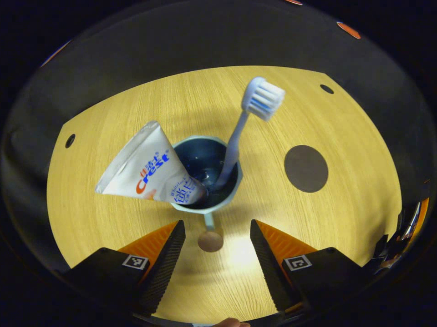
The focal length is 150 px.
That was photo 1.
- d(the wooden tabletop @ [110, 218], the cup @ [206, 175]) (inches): 8.8
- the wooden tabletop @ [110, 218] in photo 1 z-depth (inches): 8.3
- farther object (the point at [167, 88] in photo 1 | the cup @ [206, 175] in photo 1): point at [167, 88] in photo 1
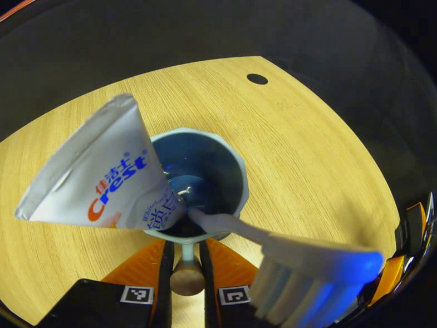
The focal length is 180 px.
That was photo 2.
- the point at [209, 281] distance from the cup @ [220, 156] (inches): 3.6
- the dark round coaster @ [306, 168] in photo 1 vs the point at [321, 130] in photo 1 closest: dark round coaster @ [306, 168] in photo 1
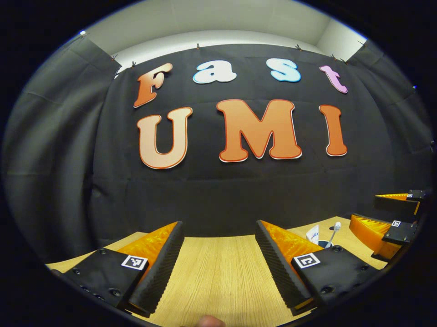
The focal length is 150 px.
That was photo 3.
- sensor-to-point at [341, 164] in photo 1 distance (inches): 9.3
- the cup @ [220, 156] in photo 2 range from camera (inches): 5.0
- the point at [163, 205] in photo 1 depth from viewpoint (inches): 8.9
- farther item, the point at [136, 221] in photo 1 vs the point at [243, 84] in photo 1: point at [243, 84] in photo 1
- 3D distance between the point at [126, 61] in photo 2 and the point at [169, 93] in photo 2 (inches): 4.9
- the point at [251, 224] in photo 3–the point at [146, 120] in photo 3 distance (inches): 26.4
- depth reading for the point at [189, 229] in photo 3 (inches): 20.8
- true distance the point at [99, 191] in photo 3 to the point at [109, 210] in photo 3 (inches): 4.8
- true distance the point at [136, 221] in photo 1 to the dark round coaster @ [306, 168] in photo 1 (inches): 13.0
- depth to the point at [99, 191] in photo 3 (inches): 21.6
